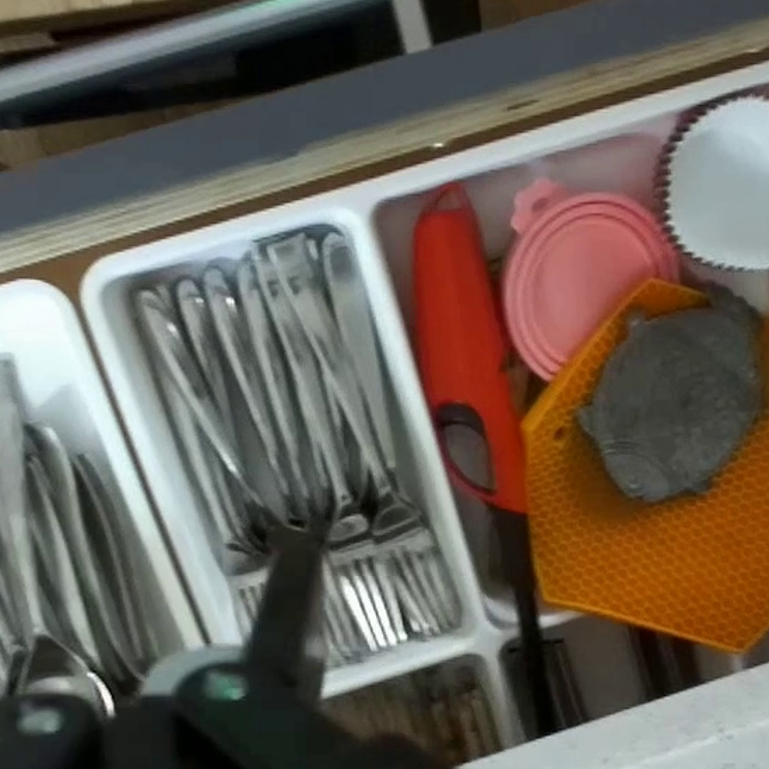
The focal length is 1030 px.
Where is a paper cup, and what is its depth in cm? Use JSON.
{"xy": [747, 183], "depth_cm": 45.4}
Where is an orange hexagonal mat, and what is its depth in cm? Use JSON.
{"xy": [688, 559], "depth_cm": 49.4}
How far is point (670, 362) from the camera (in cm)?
48.3
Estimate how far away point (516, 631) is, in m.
0.497
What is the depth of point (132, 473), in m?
0.447
